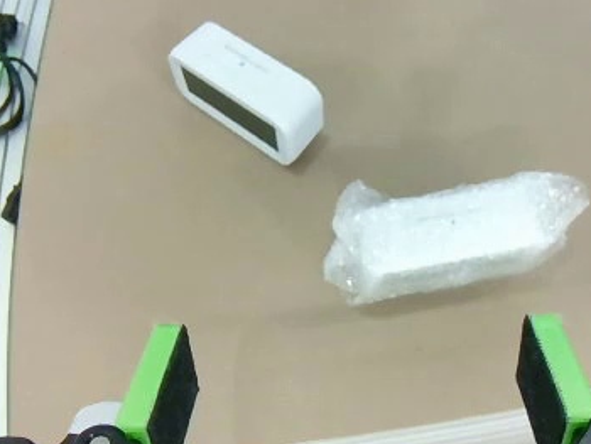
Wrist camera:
Out of the point at 7,117 and the point at 482,161, which one is the farther away?
=> The point at 7,117.
Now find how far the point at 135,353 is from the point at 7,117.
=> 43.2 cm.
How far is the point at 78,98 to the point at 122,166?
=> 9.8 cm.
What distance is the point at 380,156 from the camera at?
=> 52.8 cm.
